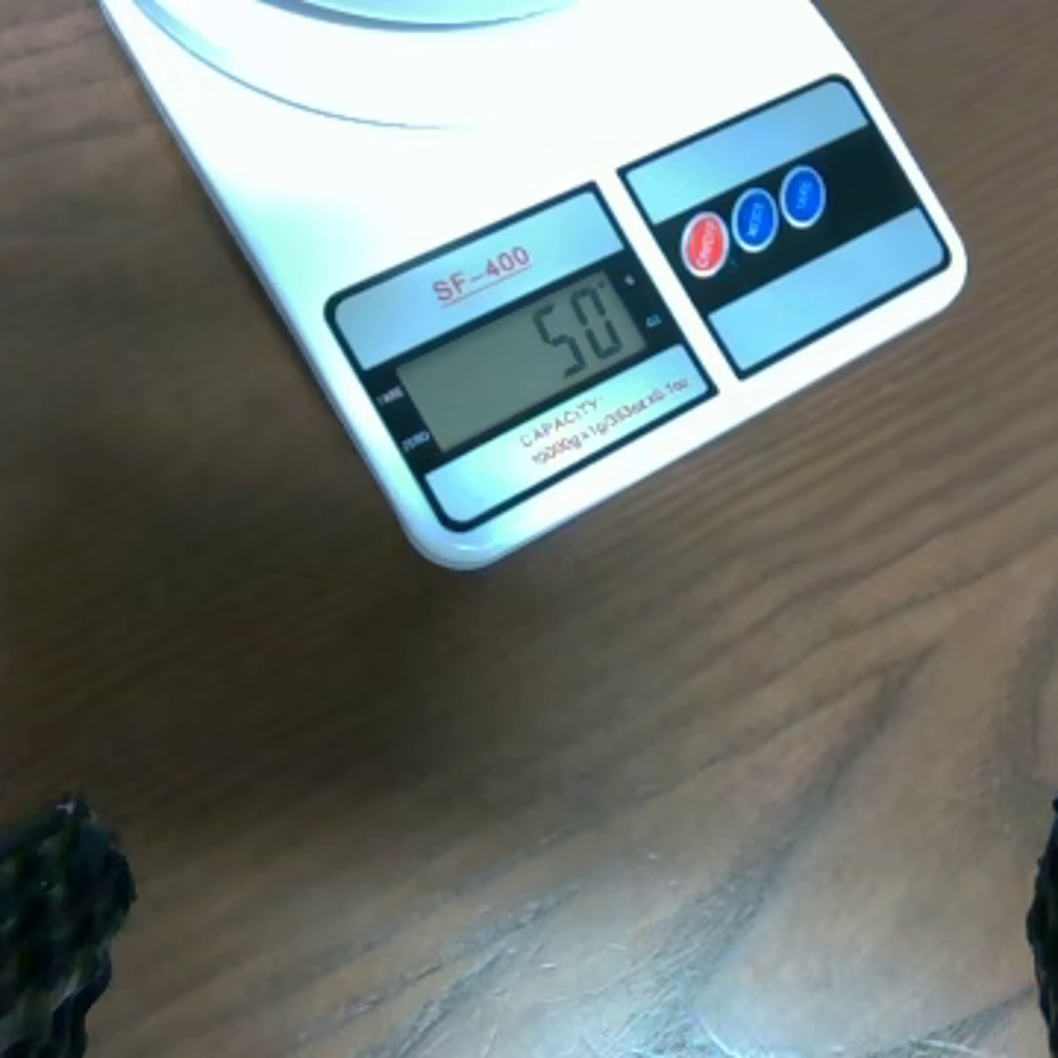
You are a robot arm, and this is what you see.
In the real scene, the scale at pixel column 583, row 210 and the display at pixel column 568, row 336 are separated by 30mm, point to point.
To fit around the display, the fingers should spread 21mm.
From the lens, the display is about 204mm away.
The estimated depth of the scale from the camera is 210mm.
